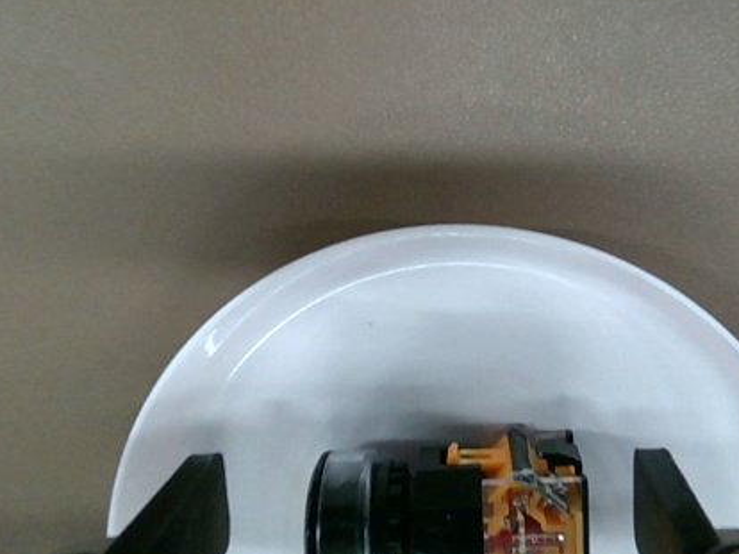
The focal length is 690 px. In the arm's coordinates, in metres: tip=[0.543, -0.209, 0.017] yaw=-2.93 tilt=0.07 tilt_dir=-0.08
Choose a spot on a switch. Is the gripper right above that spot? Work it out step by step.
Switch: pixel (445, 524)
Spot straight below the gripper: (440, 422)
Error right in the picture: about 0.003 m
Error up in the picture: about -0.015 m
Picture right, in the arm's axes = (cos(yaw), sin(yaw)) = (cos(-2.93), sin(-2.93)) = (-0.978, -0.210)
Picture up, in the arm's axes = (-sin(yaw), cos(yaw)) = (0.210, -0.978)
Move = error right * picture right + error up * picture up = 0.003 * (-0.978, -0.210) + (-0.015) * (0.210, -0.978) = (-0.006, 0.014) m
New position = tip + move = (0.543, -0.209) + (-0.006, 0.014) = (0.537, -0.195) m
Length of the move = sqrt((-0.006)^2 + 0.014^2) = 0.015 m
Lined up (within 0.02 m)? 0.015 < 0.02, so yes
